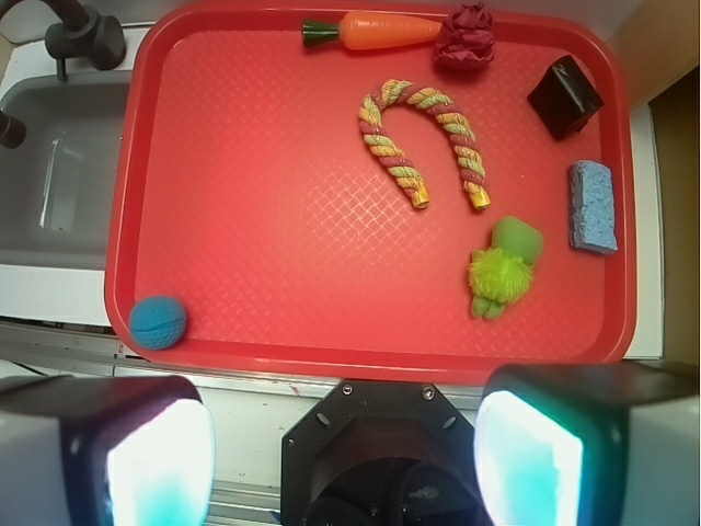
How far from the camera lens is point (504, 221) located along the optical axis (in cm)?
26.0

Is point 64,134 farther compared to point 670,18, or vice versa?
point 64,134

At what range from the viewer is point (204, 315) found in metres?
0.288

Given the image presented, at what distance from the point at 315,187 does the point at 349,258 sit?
0.064m

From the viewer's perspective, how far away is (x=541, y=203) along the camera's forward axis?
0.940ft

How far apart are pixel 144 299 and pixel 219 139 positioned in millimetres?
147

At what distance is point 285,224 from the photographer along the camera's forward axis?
0.959 feet

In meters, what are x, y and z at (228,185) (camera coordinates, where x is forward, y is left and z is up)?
(0.297, 0.087, 0.068)

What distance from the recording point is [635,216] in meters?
0.291

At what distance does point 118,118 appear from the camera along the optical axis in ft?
1.017

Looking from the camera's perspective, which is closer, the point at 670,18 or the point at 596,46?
the point at 670,18

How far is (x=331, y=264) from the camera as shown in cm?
28.8

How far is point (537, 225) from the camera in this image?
0.285 meters

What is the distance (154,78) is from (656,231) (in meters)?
0.458

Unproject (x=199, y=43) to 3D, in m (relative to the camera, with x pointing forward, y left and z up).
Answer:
(0.311, 0.120, 0.202)

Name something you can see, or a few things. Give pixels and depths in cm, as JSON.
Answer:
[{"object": "wide orange-red plastic tray", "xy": [274, 273], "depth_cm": 28.9}, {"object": "fuzzy green toy", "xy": [504, 266], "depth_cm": 25.1}, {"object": "orange plastic carrot", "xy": [377, 31], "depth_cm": 28.7}, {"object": "dark red pinecone-like toy", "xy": [463, 36], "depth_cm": 26.5}, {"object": "lavender-blue oblong block", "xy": [593, 205], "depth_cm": 26.3}, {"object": "blue ball", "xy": [159, 322], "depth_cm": 25.6}]

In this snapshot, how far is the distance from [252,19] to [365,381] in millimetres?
317
